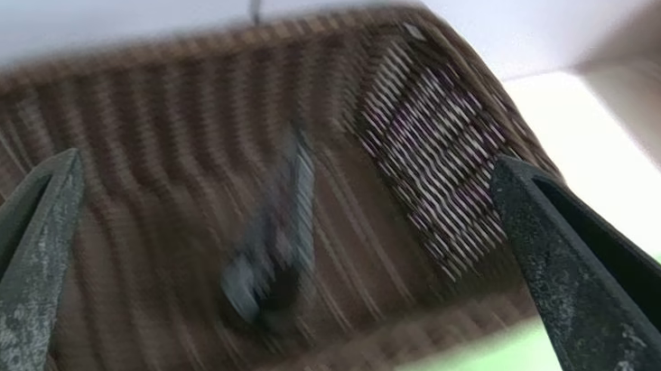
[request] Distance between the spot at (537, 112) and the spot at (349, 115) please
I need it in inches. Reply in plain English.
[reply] The estimated distance from the spot at (349, 115) to the spot at (537, 112) is 6.7 inches.
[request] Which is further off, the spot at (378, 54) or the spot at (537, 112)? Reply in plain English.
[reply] Checking the spot at (378, 54) against the spot at (537, 112), the farther from the camera turns out to be the spot at (537, 112).
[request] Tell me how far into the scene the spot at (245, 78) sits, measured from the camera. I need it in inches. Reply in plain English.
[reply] The spot at (245, 78) is at a depth of 13.4 inches.
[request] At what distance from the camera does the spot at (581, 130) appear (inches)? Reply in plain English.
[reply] The distance between the lens and the spot at (581, 130) is 18.9 inches.
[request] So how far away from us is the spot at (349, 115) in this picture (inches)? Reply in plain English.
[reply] Measured from the camera, the spot at (349, 115) is 15.8 inches away.
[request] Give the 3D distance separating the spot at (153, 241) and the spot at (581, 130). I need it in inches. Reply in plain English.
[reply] The spot at (153, 241) and the spot at (581, 130) sit about 13.2 inches from each other.
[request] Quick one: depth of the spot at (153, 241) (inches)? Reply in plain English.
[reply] The depth at the spot at (153, 241) is 13.5 inches.
